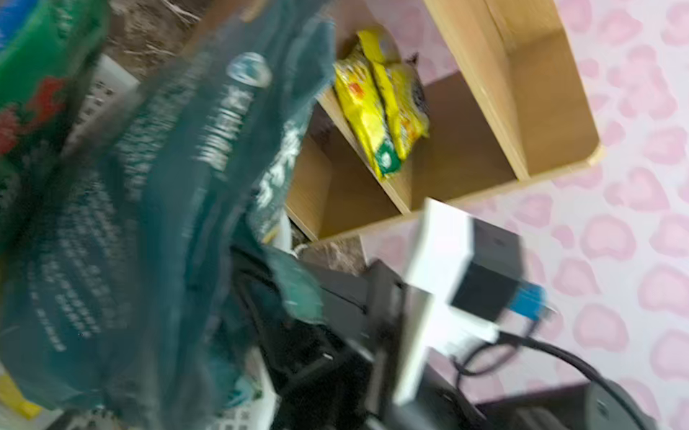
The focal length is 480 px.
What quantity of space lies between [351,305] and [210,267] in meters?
0.088

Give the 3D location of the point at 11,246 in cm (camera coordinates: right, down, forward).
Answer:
(-19.9, 1.7, 27.6)

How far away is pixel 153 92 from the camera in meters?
0.223

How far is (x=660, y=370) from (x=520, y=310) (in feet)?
2.303

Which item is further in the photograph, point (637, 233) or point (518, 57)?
point (637, 233)

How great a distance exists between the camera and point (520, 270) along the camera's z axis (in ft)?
0.698

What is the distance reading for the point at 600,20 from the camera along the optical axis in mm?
777

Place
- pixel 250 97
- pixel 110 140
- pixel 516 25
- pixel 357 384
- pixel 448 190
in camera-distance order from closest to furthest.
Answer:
pixel 250 97
pixel 110 140
pixel 357 384
pixel 448 190
pixel 516 25

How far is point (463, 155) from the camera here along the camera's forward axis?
67.2cm

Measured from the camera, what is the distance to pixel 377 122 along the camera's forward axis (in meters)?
0.569

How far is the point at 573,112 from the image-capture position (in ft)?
1.986

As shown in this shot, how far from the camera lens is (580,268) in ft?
2.682

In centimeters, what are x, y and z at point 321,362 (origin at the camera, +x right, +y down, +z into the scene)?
(-1.3, 6.7, 24.9)

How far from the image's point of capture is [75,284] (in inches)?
8.91

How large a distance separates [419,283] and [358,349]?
5.0 centimetres

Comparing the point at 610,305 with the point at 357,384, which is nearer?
the point at 357,384

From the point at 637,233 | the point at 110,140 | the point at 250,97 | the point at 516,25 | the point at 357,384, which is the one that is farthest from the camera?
the point at 637,233

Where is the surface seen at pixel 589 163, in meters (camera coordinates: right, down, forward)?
(0.267, -0.056, 0.556)

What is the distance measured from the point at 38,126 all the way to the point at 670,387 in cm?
86.8

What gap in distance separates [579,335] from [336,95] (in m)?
0.555

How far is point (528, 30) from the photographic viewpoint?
0.700 m

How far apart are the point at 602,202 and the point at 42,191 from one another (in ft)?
2.561

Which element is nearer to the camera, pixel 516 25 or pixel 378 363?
pixel 378 363
